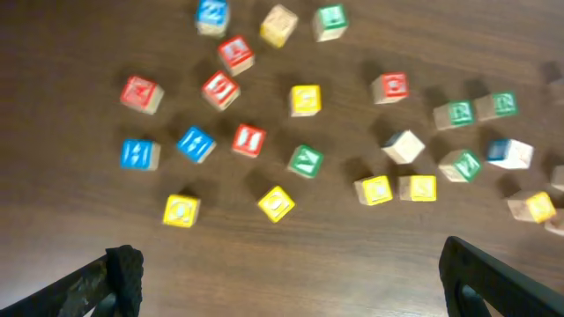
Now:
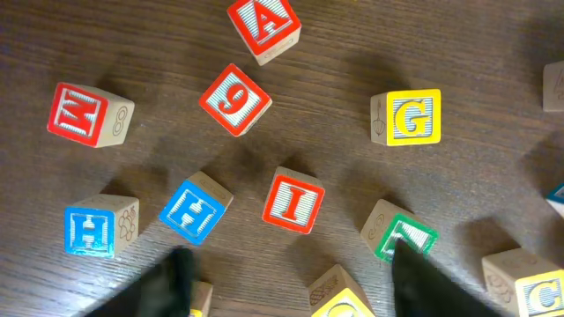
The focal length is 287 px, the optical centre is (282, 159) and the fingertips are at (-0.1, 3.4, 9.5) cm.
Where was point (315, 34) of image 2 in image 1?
[262, 62]
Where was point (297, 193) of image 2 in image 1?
[251, 132]
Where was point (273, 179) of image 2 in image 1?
[239, 127]
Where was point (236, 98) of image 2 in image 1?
[221, 86]
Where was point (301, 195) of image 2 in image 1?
[253, 134]
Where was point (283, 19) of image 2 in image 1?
[245, 52]
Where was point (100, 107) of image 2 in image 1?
[151, 88]
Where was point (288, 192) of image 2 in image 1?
[246, 132]
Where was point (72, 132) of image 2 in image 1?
[133, 102]
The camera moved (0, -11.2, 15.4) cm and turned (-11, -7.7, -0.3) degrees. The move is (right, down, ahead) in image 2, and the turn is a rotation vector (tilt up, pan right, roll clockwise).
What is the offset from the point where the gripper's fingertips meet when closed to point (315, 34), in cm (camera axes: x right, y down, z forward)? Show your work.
Match in image 1: (262, 62)
Lens distortion: small, but the shift is too small to rely on once the turn is undone
Estimated depth ≈ 19.0 cm
Right of the camera = (x − centre x) × depth / focal length = (315 − 282) × 19.0 / 287 = 2.2 cm
Down from the camera = (y − centre y) × depth / focal length = (34 − 159) × 19.0 / 287 = -8.3 cm
Offset = (right, down, depth) − fingertips = (2.2, -8.3, 19.0) − (-0.1, 3.4, 9.5) = (2.3, -11.7, 9.5) cm
If I closed now, would that point be between the fingertips? no
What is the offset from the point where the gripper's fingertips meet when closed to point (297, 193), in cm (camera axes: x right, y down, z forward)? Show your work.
Match in image 1: (251, 132)
Lens distortion: small
Corrected for the turn = (251, 132) rotated by (11, 7.7, 0.3) degrees = (290, 75)
Shift in y = 75 − 193 = -118 px
Pixels from centre = 75 − 159 = -84 px
Depth = (focal length × move down − pixels from centre × move ahead) / shift = (287 × (-11.2) − (-84) × 15.4) / (-118) = (-3214.4 − (-1293.6)) / (-118) = -1920.8 / (-118) = 16.3 cm
Right of the camera = (x − centre x) × depth / focal length = (297 − 282) × 16.3 / 287 = 0.9 cm
Down from the camera = (y − centre y) × depth / focal length = (193 − 159) × 16.3 / 287 = 1.9 cm
Offset = (right, down, depth) − fingertips = (0.9, 1.9, 16.3) − (-0.1, 3.4, 9.5) = (1.0, -1.5, 6.8) cm
If I closed now, would that point be between the fingertips? no
